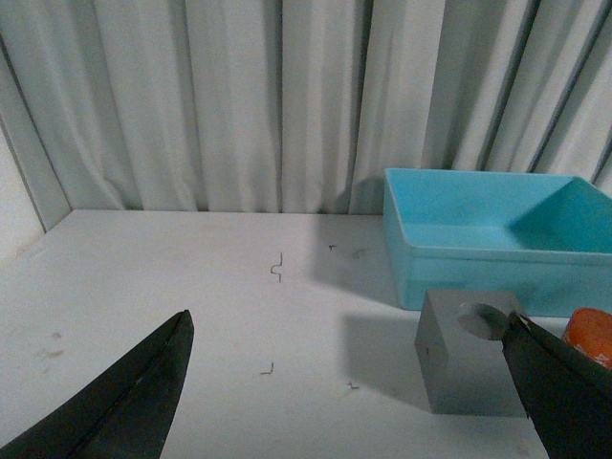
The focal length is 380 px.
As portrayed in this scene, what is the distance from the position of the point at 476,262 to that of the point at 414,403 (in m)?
0.167

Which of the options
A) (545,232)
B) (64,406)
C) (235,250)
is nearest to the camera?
(64,406)

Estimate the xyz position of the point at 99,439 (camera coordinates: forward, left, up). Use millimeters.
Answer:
(63, 34, -34)

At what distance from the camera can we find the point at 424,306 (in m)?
0.396

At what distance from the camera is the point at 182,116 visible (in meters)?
0.598

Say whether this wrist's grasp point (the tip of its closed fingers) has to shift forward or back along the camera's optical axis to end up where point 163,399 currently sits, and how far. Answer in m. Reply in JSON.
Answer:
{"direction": "back", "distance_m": 0.018}

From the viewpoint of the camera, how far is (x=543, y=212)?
635 mm

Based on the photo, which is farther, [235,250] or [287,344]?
[235,250]

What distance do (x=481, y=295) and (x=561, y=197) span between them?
0.359 metres

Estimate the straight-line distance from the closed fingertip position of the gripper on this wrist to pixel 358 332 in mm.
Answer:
365

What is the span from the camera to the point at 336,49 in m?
0.533

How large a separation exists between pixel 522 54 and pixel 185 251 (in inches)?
22.76

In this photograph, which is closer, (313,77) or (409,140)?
(313,77)

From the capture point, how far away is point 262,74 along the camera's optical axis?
555 mm

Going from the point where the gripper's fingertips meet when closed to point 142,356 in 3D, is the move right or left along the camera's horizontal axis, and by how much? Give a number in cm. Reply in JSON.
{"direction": "left", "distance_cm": 4.3}

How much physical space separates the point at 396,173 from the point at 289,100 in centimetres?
20.5

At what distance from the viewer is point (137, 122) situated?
59.0 centimetres

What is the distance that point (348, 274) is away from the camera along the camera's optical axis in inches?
21.44

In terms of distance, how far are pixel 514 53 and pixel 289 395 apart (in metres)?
0.556

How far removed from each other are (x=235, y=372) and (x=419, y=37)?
1.581 ft

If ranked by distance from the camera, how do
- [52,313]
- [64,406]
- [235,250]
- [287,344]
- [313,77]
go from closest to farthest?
[64,406]
[287,344]
[52,313]
[313,77]
[235,250]

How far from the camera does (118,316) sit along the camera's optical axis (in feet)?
1.541

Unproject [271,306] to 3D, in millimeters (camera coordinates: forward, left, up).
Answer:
(488, 45, -90)

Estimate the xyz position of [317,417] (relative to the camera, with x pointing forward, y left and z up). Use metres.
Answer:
(0.356, -0.011, -0.170)

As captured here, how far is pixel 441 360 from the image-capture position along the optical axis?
0.337 meters

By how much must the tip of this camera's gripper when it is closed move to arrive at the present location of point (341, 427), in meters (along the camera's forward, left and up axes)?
(0.246, -0.024, -0.154)

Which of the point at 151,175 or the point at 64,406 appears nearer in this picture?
the point at 64,406
